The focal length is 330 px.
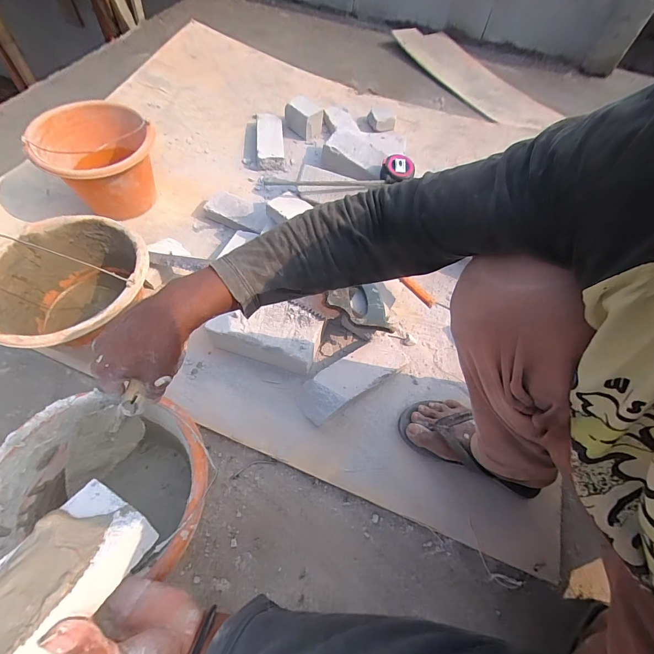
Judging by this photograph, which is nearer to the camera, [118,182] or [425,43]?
[118,182]

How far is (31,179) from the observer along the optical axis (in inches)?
35.14

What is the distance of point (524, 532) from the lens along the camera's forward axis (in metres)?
0.54

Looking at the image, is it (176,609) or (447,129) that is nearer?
(176,609)

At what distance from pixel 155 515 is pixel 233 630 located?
25.1 cm

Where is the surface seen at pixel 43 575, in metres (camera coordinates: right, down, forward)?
(-0.203, 0.178, 0.240)

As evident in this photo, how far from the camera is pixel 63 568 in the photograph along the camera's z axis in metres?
0.24

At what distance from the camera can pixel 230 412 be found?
60.4 cm

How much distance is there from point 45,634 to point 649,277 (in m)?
0.43

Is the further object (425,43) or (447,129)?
(425,43)

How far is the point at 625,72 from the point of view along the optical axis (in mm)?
1606

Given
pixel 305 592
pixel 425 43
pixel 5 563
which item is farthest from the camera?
pixel 425 43

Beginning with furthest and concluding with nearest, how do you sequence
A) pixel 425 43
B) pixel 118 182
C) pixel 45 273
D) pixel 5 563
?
pixel 425 43 → pixel 118 182 → pixel 45 273 → pixel 5 563

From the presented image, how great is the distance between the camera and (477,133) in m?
1.17

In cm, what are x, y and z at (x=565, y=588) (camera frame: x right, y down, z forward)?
(36.5, 39.9, 51.2)

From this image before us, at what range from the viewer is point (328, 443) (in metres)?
0.58

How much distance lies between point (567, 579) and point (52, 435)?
77.6 centimetres

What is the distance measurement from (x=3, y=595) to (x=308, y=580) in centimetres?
37.8

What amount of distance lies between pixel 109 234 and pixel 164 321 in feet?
1.51

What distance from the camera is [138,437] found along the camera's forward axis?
0.42 meters

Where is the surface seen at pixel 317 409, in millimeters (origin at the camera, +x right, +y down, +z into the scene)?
(-17, 147, 595)

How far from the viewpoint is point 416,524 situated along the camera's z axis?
53.6cm

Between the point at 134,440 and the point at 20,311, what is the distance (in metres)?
0.37
